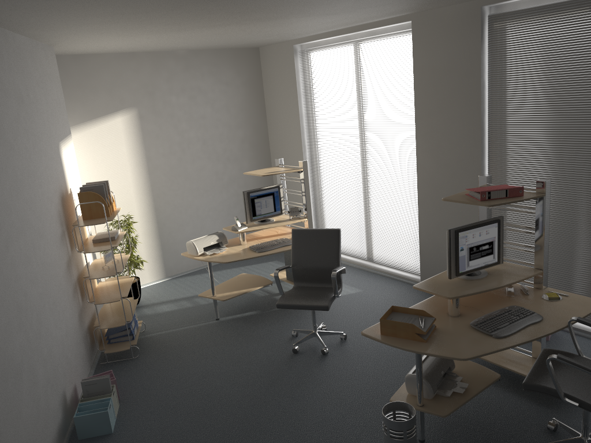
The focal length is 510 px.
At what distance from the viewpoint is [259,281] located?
5860mm

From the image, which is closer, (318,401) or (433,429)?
(433,429)

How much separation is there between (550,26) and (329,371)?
11.3 ft

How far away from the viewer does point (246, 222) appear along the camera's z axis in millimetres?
6058

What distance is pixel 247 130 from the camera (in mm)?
7503

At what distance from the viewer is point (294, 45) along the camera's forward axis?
683cm

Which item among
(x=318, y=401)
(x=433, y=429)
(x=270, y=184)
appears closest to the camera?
(x=433, y=429)

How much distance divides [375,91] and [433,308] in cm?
310

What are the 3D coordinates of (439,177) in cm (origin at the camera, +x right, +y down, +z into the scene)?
(153, -46, 543)

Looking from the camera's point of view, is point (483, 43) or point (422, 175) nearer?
point (483, 43)

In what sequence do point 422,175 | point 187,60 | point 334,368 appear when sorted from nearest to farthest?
point 334,368 < point 422,175 < point 187,60

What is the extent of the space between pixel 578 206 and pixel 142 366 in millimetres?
4163

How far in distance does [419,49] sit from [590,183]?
212cm

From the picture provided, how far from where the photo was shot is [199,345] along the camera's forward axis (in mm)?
5084

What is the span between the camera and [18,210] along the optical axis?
352 centimetres

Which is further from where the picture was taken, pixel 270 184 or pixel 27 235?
pixel 270 184

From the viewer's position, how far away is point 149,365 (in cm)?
478

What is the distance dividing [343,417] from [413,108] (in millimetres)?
3470

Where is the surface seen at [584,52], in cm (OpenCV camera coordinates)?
(232, -136, 411)

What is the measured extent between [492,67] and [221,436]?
3951 millimetres

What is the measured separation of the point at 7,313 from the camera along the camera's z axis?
123 inches

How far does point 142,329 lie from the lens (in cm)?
558

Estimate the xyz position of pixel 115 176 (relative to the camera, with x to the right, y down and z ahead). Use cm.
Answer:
(-226, -56, 642)
